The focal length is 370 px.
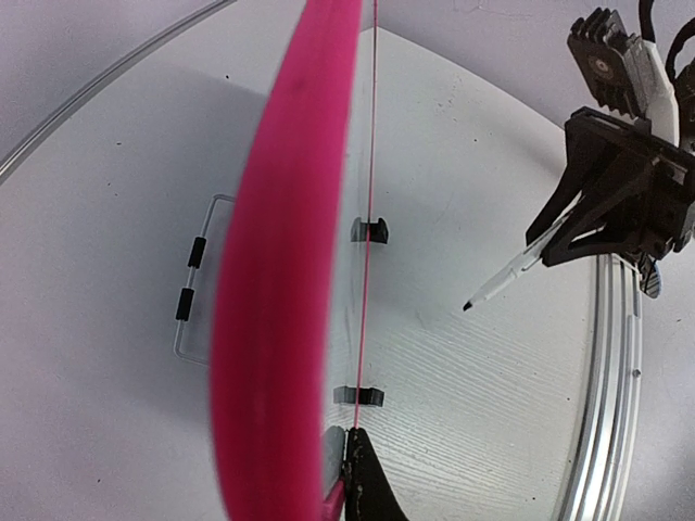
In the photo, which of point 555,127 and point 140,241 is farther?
point 555,127

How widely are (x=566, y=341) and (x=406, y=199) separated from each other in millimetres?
248

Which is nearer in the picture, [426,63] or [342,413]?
[342,413]

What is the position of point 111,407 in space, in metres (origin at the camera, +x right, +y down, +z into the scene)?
(-0.180, 0.122, 0.238)

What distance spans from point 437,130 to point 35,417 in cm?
55.1

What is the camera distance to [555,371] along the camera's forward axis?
0.34 meters

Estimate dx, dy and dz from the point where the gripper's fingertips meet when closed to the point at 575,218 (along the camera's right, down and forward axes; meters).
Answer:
(0.125, -0.071, 0.075)

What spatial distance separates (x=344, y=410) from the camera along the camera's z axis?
0.28 metres

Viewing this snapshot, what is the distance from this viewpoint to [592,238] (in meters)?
0.18

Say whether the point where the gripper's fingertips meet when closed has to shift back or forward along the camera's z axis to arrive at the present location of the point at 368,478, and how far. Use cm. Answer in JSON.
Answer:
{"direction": "back", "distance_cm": 2.7}

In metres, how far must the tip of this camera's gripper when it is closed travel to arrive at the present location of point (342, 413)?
0.20

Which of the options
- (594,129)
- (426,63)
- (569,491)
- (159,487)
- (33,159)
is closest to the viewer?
(594,129)

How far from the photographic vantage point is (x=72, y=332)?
0.26m

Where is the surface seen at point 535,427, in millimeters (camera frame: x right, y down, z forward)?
(198, 173, 306)

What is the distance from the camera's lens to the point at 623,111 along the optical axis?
0.14 m

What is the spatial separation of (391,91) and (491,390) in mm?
405

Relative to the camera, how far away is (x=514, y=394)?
0.32m

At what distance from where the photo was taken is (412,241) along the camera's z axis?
0.37 meters

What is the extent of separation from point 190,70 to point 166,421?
1.385 ft

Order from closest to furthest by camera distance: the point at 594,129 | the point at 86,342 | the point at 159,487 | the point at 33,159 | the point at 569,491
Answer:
the point at 594,129 → the point at 159,487 → the point at 86,342 → the point at 569,491 → the point at 33,159

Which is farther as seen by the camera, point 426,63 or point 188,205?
point 426,63

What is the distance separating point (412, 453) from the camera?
276mm

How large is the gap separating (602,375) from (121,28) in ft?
2.56

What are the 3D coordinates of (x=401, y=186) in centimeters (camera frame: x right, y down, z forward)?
(7.0, -7.6, 40.4)

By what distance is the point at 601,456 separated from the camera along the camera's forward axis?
295 mm

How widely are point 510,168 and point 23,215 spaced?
603 millimetres

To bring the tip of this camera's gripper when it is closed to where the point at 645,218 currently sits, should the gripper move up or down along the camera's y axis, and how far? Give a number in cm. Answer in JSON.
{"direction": "up", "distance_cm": 7.3}
